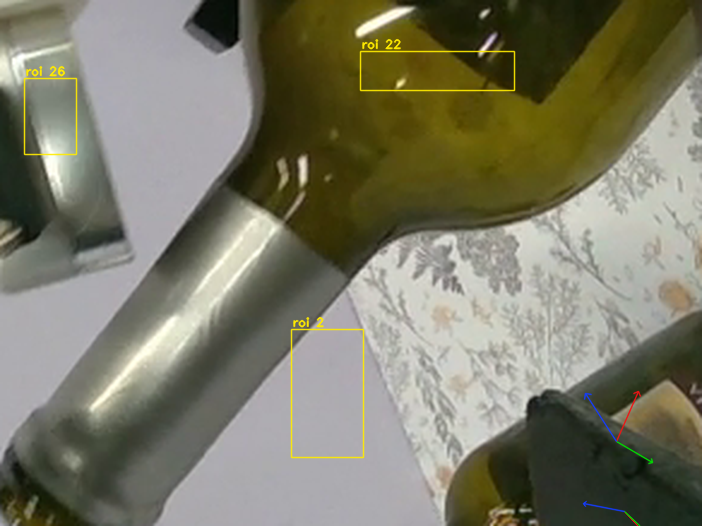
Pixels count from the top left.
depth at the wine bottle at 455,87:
5.6 in
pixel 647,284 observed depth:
22.3 in
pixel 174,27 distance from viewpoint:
30.5 in
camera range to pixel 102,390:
6.0 in
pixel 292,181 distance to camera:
6.0 in
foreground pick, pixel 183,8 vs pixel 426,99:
pixel 426,99
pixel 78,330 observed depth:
26.7 in
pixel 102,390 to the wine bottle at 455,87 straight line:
2.9 in
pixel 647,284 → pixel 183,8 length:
17.4 in
